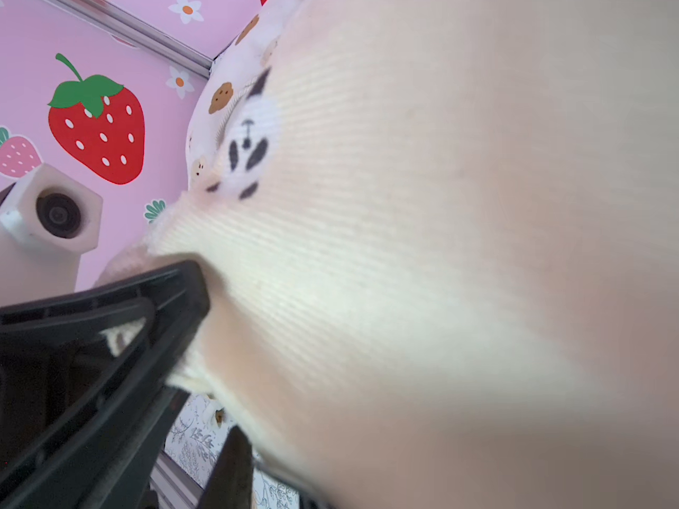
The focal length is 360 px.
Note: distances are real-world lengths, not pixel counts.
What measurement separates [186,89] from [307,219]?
31.10 inches

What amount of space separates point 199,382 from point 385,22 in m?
0.078

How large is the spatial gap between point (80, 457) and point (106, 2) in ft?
2.519

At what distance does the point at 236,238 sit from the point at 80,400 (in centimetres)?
5.1

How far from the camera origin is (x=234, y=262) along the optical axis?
0.080m

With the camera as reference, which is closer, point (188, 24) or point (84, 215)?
point (84, 215)

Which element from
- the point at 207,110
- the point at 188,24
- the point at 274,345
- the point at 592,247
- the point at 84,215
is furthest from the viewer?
the point at 188,24

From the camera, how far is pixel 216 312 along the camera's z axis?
0.081 m

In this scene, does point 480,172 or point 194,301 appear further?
point 194,301

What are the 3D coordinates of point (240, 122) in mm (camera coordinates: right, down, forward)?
(-25, -31, 85)

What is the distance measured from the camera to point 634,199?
5.1 cm

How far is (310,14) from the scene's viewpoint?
2.96 inches

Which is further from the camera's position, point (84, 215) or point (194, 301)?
point (84, 215)

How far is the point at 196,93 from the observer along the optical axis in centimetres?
72.8

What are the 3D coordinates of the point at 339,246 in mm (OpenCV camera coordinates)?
(-1, -1, 63)

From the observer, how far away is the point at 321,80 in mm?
68

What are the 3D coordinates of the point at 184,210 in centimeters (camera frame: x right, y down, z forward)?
(-4.2, -1.1, 9.0)

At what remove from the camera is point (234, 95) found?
0.365m

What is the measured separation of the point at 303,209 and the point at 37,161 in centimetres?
68.3

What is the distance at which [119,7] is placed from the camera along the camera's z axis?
1.899 ft

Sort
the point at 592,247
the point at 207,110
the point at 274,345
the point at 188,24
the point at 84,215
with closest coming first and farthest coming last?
the point at 592,247 < the point at 274,345 < the point at 84,215 < the point at 207,110 < the point at 188,24

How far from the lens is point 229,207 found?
0.262 feet

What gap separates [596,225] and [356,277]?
3.2 centimetres
